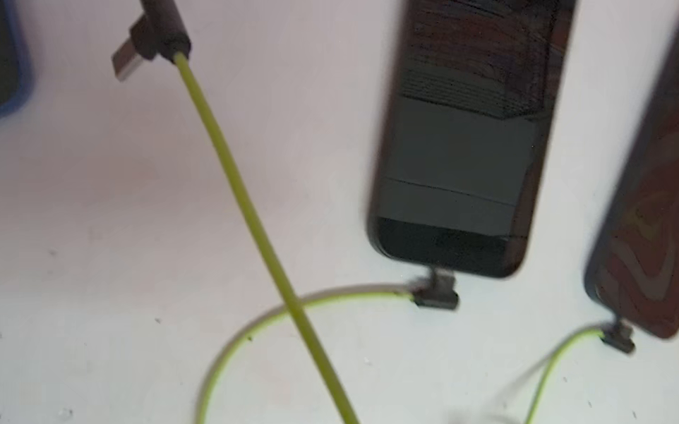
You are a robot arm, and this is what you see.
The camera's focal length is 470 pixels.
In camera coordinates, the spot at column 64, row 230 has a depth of 143 mm.
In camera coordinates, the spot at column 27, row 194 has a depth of 140 mm.
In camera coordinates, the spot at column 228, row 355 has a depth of 158 mm.
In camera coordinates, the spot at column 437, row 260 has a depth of 178 mm.
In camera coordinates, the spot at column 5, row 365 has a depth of 138 mm.
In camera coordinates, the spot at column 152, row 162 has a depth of 150 mm.
